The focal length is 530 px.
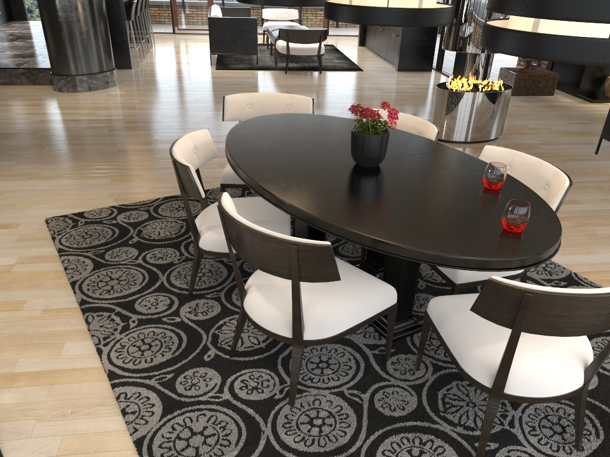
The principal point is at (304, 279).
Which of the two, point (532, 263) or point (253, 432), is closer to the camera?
point (532, 263)

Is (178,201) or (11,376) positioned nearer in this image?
(11,376)

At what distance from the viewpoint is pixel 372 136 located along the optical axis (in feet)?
8.00

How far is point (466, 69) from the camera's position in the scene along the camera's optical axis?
17.8 feet

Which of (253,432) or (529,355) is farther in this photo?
(253,432)

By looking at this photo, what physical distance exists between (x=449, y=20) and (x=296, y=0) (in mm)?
898

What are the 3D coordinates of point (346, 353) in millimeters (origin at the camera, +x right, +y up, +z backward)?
(198, -359, -2518)

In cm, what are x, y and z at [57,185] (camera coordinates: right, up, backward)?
(-200, 76, -425)

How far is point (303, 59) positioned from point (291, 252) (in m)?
8.82

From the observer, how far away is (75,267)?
10.2 ft

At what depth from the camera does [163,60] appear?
9.30 m

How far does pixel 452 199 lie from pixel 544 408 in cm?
98

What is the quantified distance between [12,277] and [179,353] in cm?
128

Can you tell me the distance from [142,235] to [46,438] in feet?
5.64

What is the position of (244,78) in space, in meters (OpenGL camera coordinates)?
(-0.93, 3.10, -8.13)

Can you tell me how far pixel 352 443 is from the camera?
206 cm

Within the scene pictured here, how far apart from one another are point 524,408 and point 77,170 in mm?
3993

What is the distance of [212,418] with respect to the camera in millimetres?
2142

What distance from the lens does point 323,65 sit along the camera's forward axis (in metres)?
9.23

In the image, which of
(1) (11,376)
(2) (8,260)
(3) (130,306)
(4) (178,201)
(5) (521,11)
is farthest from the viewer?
(4) (178,201)

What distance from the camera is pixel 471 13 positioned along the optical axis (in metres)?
4.91

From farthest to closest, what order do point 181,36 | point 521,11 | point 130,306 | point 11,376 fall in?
1. point 181,36
2. point 130,306
3. point 11,376
4. point 521,11

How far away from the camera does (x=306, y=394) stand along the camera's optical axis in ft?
7.47
